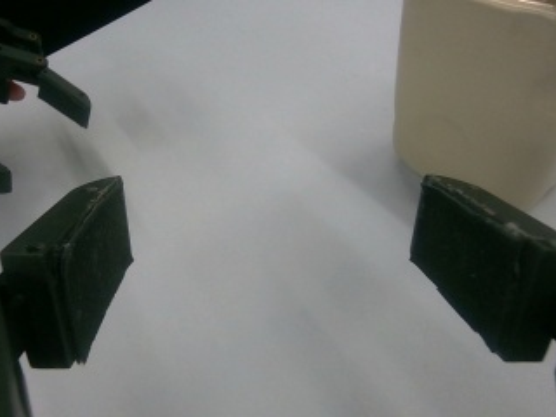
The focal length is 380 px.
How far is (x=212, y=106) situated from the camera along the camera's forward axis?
309 mm

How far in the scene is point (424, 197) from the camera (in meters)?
0.099

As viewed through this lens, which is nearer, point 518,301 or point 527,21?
point 518,301

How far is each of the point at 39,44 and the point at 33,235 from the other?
0.239 metres

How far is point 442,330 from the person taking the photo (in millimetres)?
175

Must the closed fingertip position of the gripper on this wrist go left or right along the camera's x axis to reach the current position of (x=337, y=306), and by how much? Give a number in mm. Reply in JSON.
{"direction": "right", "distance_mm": 31}

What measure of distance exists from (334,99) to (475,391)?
0.204 meters

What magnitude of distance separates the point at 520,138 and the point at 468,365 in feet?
0.317

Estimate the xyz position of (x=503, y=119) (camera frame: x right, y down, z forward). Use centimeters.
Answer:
(9.0, -3.6, 16.0)

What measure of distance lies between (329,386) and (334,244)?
0.074 metres

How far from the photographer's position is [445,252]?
9.3 cm

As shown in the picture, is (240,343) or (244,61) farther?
(244,61)

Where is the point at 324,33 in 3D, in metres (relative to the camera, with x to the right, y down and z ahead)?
(0.041, -0.158, 0.346)

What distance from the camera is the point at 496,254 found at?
0.079 m

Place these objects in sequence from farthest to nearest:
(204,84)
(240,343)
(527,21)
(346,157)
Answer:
(204,84), (346,157), (240,343), (527,21)

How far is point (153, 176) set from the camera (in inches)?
10.68

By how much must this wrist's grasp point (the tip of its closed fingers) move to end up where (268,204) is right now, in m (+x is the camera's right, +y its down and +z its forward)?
(-0.005, -0.011, 0.124)

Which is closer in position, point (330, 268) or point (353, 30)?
point (330, 268)

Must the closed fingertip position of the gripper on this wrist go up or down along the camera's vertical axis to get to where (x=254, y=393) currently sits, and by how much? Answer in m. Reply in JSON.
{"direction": "down", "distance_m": 0.076}

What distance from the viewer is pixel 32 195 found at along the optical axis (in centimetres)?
28.2

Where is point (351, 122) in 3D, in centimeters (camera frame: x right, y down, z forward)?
(5.1, -6.0, 26.8)

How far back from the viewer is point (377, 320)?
0.183m

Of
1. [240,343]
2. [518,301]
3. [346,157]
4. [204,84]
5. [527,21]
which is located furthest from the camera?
[204,84]

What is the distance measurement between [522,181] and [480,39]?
70 millimetres

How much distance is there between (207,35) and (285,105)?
158 millimetres

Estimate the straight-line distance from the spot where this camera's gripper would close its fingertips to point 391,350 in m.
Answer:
0.097

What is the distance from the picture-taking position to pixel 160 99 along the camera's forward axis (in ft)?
1.083
